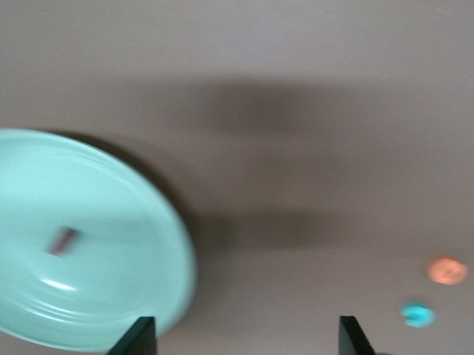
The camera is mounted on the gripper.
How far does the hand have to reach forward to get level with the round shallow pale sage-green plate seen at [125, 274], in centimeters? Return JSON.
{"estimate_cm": 10.9}
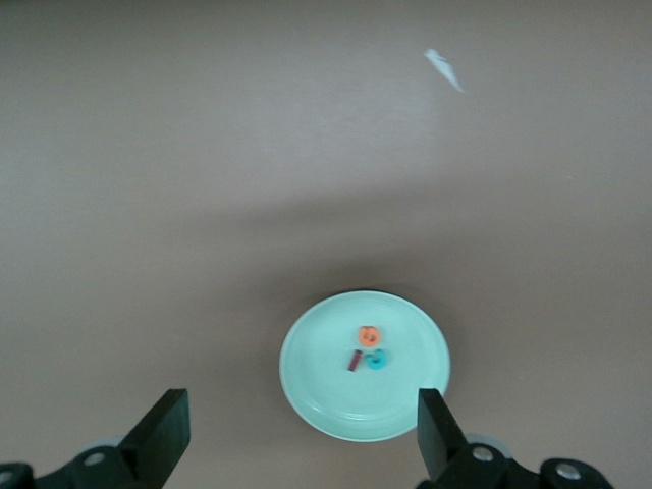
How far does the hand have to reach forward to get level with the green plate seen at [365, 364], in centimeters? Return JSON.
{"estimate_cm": 31.1}
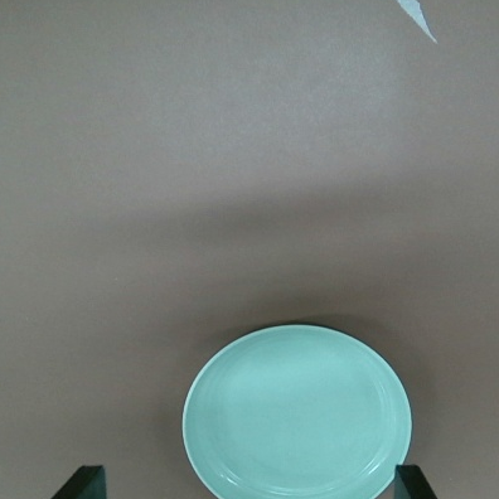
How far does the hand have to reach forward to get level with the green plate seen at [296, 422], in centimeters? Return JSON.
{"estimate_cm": 27.1}
